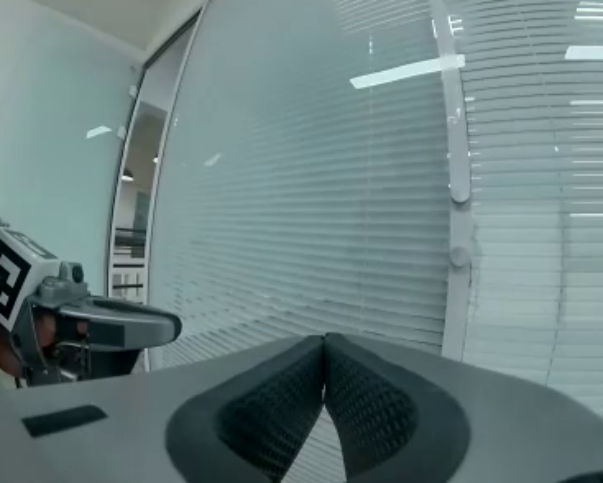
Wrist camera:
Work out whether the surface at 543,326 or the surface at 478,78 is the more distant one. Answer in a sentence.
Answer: The surface at 478,78 is the farther one.
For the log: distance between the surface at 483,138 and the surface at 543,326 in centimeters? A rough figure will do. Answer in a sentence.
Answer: The distance is about 31 cm.
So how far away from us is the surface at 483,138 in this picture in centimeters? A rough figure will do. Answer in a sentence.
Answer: The depth is 32 cm.
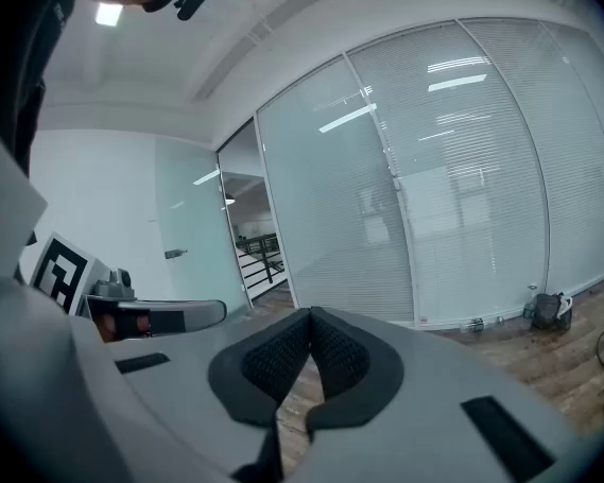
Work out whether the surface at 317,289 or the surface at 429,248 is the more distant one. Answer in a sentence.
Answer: The surface at 317,289 is the farther one.
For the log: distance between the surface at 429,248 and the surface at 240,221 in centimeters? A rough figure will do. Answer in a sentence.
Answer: The distance is about 368 cm.
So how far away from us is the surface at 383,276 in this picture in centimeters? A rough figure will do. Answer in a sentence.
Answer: The depth is 110 cm.
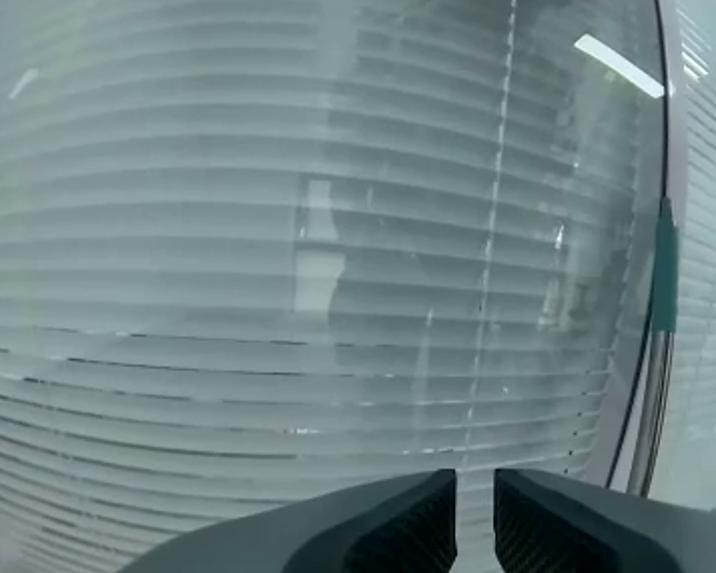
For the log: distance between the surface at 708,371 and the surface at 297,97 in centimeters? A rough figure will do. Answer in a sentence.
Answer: The distance is about 49 cm.
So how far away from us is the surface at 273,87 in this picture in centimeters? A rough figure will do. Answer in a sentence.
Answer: The depth is 19 cm.
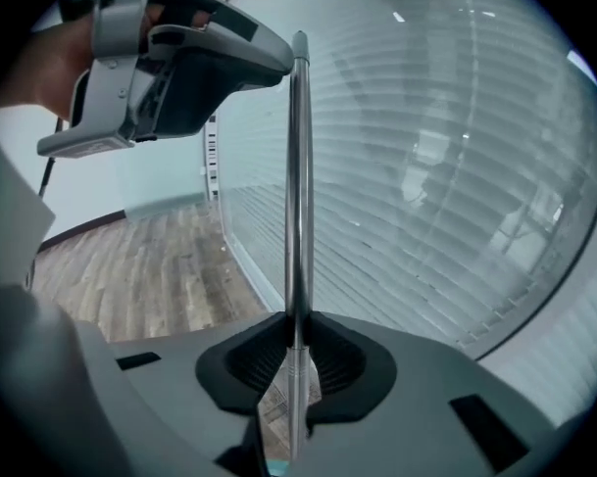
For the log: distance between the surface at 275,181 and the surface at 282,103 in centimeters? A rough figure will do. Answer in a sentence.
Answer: The distance is about 17 cm.
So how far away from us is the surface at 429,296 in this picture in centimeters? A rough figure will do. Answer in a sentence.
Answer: The depth is 14 cm.
